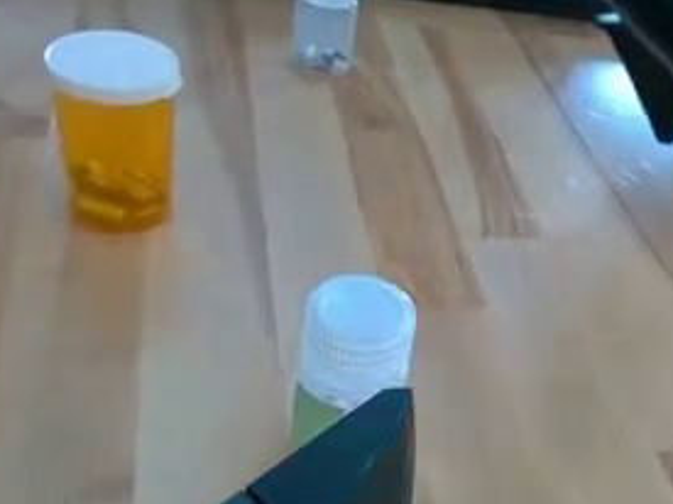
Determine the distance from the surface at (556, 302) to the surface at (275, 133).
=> Roughly 17.4 centimeters
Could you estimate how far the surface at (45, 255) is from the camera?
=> Roughly 33.9 centimeters
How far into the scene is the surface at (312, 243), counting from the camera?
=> Roughly 36.2 centimeters
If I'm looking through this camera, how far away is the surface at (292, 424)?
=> Roughly 28.1 centimeters
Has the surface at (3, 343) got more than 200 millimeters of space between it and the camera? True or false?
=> True
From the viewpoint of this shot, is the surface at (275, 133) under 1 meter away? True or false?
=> True
